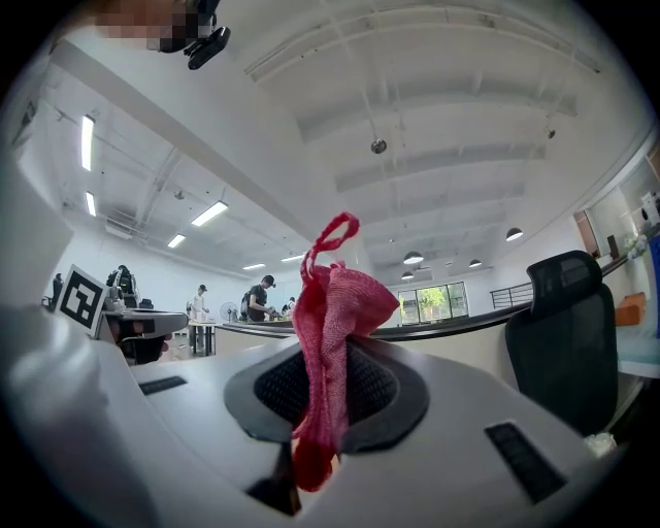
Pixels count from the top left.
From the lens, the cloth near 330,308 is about 10 cm away.
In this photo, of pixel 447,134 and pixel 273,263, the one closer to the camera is pixel 447,134.
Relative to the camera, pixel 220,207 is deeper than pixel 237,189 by 112 cm.
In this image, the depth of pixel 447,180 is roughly 281 cm.
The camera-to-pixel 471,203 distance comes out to 328 cm.
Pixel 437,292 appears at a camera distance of 541 cm.
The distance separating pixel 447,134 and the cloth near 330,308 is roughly 353 cm.
